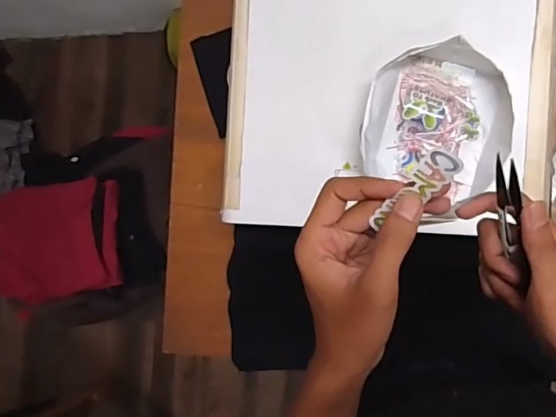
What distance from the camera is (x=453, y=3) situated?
55.6 cm

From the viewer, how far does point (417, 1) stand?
56.8cm

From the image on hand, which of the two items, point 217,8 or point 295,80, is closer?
point 295,80

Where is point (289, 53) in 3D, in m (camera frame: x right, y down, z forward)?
(0.019, -0.194, 0.611)

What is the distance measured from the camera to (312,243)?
0.305 m

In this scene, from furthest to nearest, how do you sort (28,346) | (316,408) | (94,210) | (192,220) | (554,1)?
(28,346) → (94,210) → (192,220) → (554,1) → (316,408)

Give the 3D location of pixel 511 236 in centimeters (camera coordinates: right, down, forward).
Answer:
(17.6, 2.1, 33.0)

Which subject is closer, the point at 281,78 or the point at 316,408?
the point at 316,408

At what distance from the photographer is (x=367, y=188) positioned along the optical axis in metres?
0.290

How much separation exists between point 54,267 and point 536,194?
91.2 centimetres

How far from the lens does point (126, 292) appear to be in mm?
1084

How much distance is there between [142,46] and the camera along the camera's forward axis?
6.244 ft

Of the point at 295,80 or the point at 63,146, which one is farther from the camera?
the point at 63,146

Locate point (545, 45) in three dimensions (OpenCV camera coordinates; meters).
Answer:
(0.312, -0.190, 0.519)

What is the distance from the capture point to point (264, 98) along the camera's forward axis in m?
0.617

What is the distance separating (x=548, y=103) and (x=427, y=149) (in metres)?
0.151

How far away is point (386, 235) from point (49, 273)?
92.0cm

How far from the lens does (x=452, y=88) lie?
540mm

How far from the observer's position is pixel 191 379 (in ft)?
5.355

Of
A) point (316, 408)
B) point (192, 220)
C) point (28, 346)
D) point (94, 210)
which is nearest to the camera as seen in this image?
point (316, 408)

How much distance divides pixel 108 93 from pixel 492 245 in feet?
5.948

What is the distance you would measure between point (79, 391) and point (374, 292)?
1707mm

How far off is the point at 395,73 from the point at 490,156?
149 millimetres
